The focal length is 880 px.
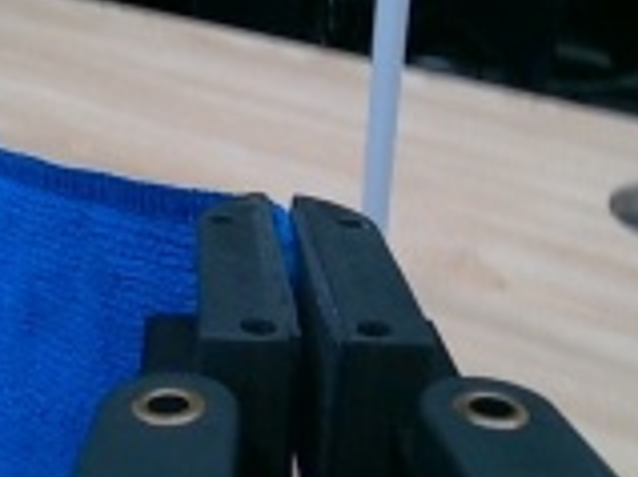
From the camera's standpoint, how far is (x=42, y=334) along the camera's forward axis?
6.39 inches

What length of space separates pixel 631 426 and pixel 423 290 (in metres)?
0.092

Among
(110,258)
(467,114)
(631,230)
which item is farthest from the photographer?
(467,114)

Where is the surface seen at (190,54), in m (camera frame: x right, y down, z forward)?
(-0.082, -0.116, 0.544)

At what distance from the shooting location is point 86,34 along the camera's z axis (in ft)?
1.875

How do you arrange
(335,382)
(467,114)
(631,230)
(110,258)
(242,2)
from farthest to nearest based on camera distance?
(242,2) > (467,114) > (631,230) > (110,258) > (335,382)

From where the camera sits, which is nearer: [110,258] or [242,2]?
[110,258]

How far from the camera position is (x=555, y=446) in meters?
0.068

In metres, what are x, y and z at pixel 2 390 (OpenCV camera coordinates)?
(-0.062, 0.030, 0.165)

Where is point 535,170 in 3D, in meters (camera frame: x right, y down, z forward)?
(0.102, -0.033, 0.435)

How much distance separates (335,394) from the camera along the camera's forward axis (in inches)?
3.07

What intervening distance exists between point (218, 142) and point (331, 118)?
0.213 ft

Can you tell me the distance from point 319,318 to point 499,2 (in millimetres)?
1803

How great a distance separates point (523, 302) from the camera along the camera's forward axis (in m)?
0.351

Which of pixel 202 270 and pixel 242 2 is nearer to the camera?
pixel 202 270

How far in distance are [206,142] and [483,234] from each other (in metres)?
0.150

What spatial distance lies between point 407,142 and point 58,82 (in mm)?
212

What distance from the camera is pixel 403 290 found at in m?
0.087

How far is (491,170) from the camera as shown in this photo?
434 mm

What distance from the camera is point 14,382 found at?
0.164 m

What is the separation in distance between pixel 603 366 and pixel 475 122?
7.39 inches

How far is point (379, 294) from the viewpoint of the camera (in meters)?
0.086

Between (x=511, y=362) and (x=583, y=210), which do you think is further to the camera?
(x=583, y=210)
